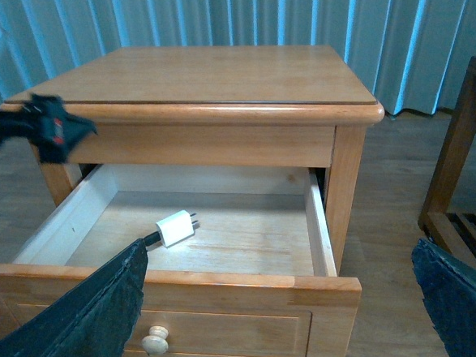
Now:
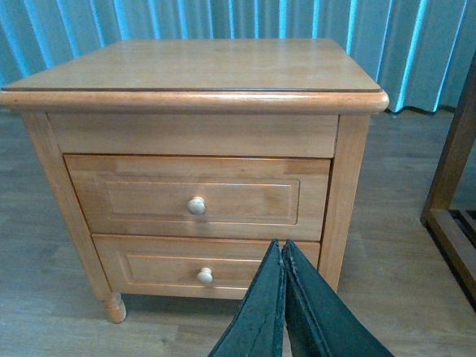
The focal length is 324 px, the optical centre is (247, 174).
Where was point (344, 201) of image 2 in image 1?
[341, 209]
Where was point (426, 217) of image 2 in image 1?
[423, 221]
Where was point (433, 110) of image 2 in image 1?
[431, 113]
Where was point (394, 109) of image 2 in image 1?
[393, 112]
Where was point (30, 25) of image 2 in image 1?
[30, 29]
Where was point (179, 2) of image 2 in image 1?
[178, 5]
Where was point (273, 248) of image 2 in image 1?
on the gripper
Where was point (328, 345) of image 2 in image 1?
on the gripper
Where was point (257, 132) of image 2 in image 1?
[255, 143]
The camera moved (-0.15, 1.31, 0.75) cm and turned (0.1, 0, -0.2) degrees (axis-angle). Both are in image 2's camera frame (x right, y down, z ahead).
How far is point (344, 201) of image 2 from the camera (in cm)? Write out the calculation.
In image 1: (341, 209)
Lens distortion: small
With the camera's turn undone = (341, 209) rotated by (-0.1, 0, 0.2) degrees = (341, 210)
Disparity in y = 210 - 201 = 9 px, too small to triangulate
Estimated depth ≈ 44.2 cm
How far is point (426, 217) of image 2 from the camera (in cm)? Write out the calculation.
In image 1: (423, 221)
Lens distortion: small
With the camera's turn undone = (423, 221) rotated by (-0.1, 0, 0.2) degrees = (423, 222)
Disparity in y = 222 - 217 = 5 px, too small to triangulate
Estimated depth ≈ 86.4 cm
